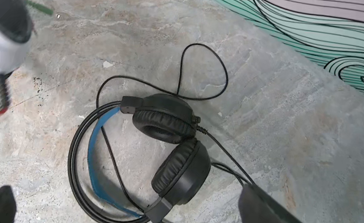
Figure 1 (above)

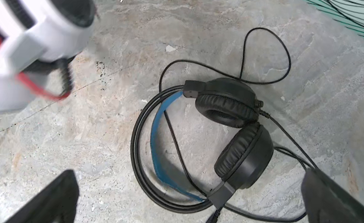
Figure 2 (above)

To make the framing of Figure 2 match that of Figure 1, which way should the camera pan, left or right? right
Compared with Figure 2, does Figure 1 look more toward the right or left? right
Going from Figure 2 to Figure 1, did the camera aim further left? no
